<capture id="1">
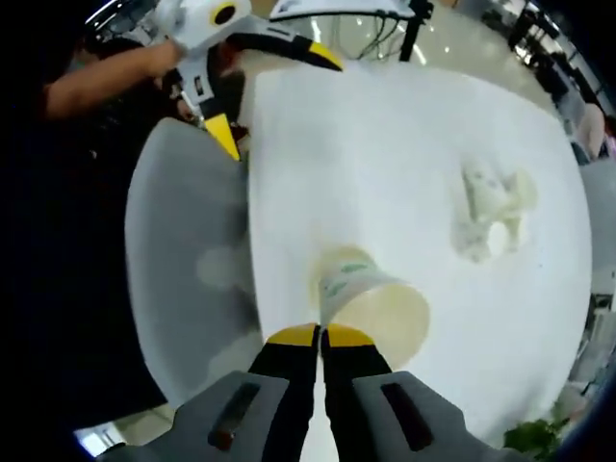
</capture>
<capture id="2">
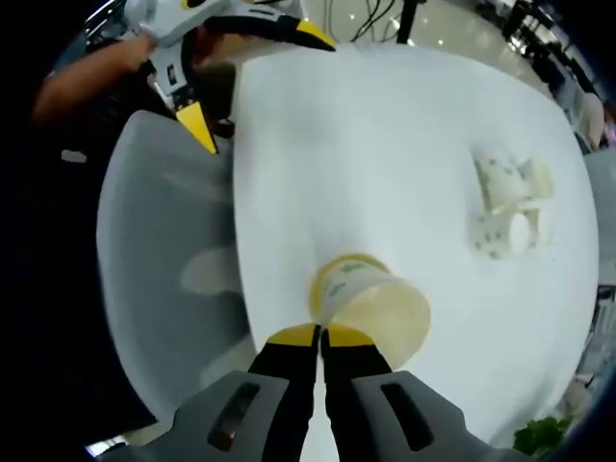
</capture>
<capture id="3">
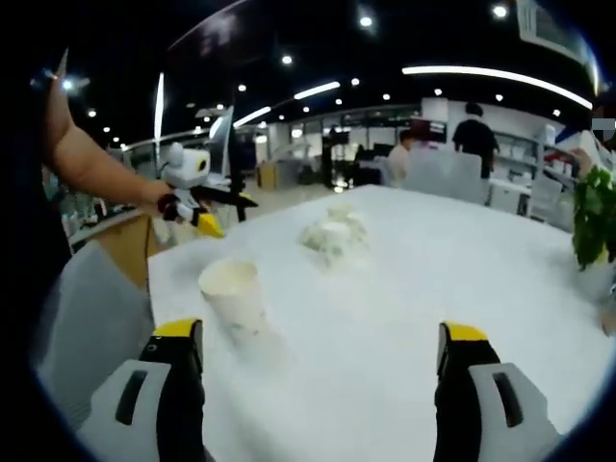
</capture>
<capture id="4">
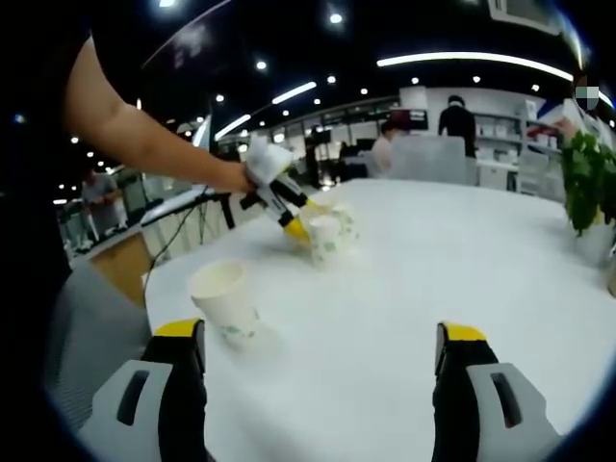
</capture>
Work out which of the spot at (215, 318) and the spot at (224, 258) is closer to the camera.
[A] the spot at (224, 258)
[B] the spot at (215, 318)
[B] the spot at (215, 318)
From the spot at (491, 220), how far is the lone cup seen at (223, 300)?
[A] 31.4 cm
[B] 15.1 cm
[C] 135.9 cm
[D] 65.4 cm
[D] 65.4 cm
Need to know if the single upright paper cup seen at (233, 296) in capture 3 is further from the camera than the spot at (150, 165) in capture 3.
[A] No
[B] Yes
[A] No
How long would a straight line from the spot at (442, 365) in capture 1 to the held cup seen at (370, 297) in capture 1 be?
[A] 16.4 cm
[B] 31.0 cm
[B] 31.0 cm
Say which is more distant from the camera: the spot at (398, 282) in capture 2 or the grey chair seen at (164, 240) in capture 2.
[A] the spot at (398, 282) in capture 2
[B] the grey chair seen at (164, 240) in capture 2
[B] the grey chair seen at (164, 240) in capture 2
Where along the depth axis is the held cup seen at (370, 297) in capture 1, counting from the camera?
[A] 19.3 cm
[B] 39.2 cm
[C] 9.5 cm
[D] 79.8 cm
[C] 9.5 cm
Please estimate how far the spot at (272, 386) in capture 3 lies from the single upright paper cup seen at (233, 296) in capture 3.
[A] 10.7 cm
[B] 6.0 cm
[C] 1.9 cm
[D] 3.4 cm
[A] 10.7 cm
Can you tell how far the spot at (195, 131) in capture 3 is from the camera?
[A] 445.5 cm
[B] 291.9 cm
[A] 445.5 cm
